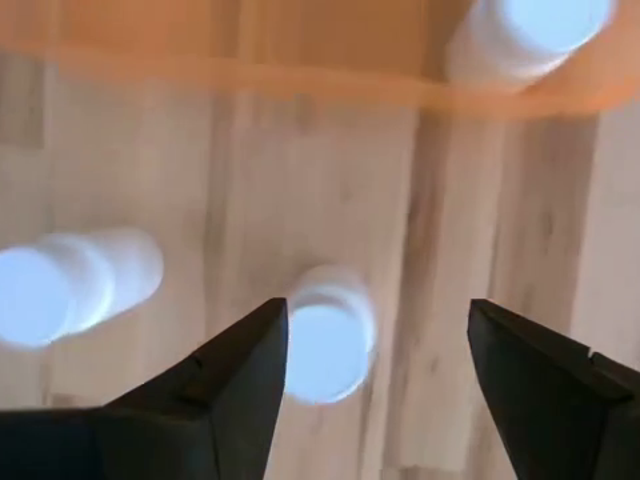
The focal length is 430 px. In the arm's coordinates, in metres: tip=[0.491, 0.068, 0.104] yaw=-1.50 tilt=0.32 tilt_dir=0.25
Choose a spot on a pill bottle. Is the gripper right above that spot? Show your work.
Pill bottle: pixel (326, 332)
Going straight down, the gripper lands at: (378, 268)
Error right in the image ≈ -0.019 m
Error up in the image ≈ -0.015 m
Image right, in the arm's axes = (cos(yaw), sin(yaw)) = (cos(-1.50), sin(-1.50)) = (0.071, -0.997)
Image up, in the arm's axes = (-sin(yaw), cos(yaw)) = (0.997, 0.071)
Move = error right × image right + error up × image up = -0.019 × (0.071, -0.997) + (-0.015) × (0.997, 0.071) = (-0.016, 0.018) m
New position = tip + move = (0.491, 0.068) + (-0.016, 0.018) = (0.475, 0.086) m
Length of the move = √((-0.016)² + 0.018²) = 0.024 m
Lined up (within 0.02 m)? 0.024 ≥ 0.02, so no
